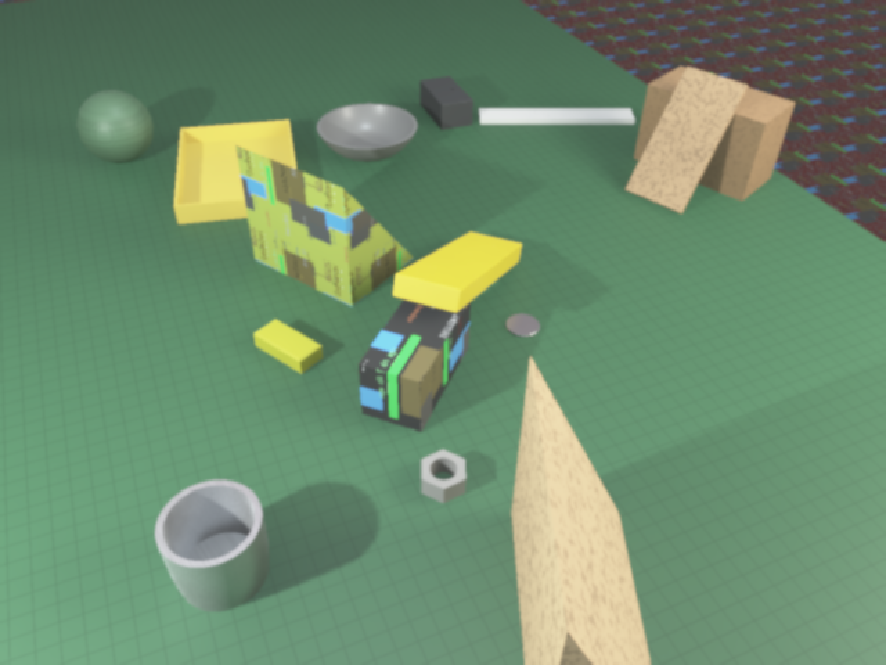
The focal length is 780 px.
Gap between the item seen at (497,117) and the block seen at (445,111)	0.4 inches
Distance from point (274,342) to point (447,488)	6.7 inches
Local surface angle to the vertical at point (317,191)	0°
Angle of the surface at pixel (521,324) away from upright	90°
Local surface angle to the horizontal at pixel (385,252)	90°
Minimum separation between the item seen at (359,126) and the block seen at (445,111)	1.5 inches
